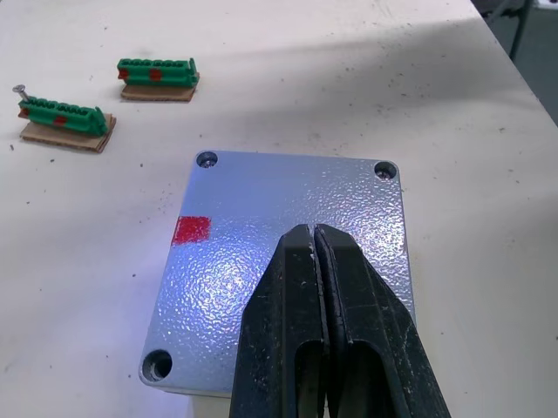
<question>Measure how far the lid at column 289, row 205 and the point at column 396, row 197 are from each other.</question>
<answer>3.5 cm</answer>
<question>Measure how far the point at column 364, row 268 and the point at column 397, row 250 are from each other.</question>
<answer>3.2 cm</answer>
<question>Measure how far the point at column 143, row 286 and the point at column 485, row 145 are from each other.</question>
<answer>20.0 cm</answer>
<question>Measure how far the point at column 168, row 372 and the point at column 336, row 34 are from each other.</question>
<answer>25.4 cm</answer>
<question>farther from camera: the lid at column 289, row 205 or the point at column 336, row 34?</question>
<answer>the point at column 336, row 34</answer>
<question>how about the point at column 396, row 197, is it farther than 9 cm from the camera</question>
<answer>yes</answer>
<question>For this photo, is the point at column 143, row 286 or the point at column 397, row 250 closer to the camera?</question>
<answer>the point at column 397, row 250</answer>
